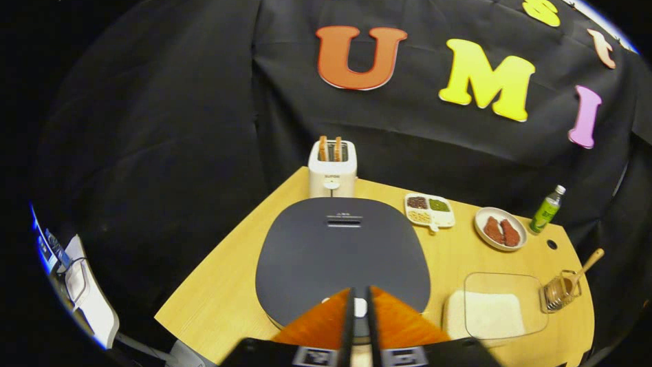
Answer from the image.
**Give me the range from the camera to the spot at <261, 320>.**
about 31 cm

**Out of the spot at <448, 226> and the spot at <468, 283>, which one is the farther away?**
the spot at <448, 226>

**How much is the distance from the spot at <468, 283> to the spot at <374, 55>?**
about 80 cm

**Does the spot at <310, 50> or the spot at <333, 259> sit farther from the camera?**
the spot at <310, 50>

**Which of these is closer to the viewer: the spot at <267, 116> or the spot at <374, 55>?**
the spot at <374, 55>

